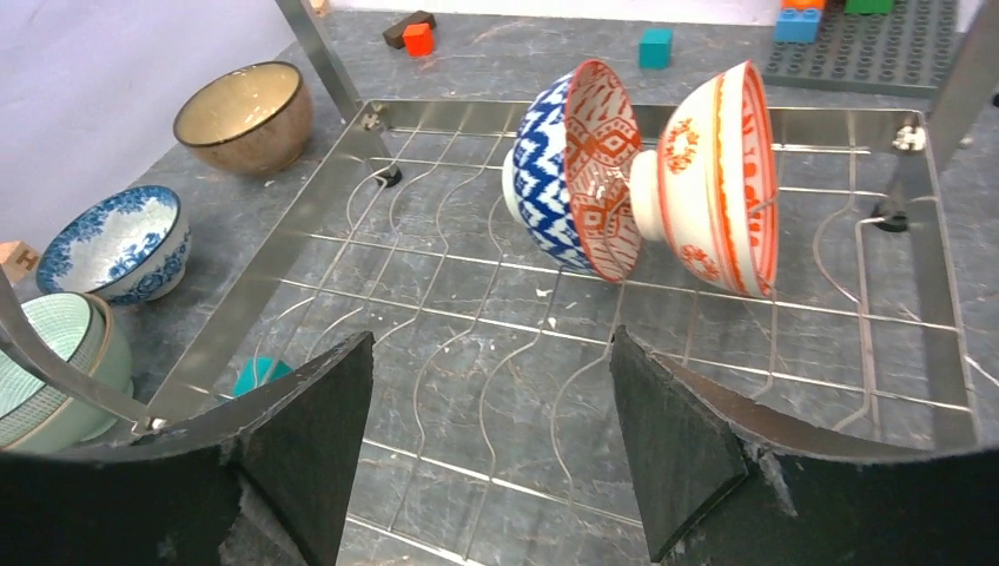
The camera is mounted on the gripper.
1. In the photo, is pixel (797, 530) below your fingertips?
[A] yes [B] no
A
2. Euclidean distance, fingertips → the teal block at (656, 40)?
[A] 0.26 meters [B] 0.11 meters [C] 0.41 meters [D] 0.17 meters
C
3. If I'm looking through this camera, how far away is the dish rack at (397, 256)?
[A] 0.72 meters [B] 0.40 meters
B
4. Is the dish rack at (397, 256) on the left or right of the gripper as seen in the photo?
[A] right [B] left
B
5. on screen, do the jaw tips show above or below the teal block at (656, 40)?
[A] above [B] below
B
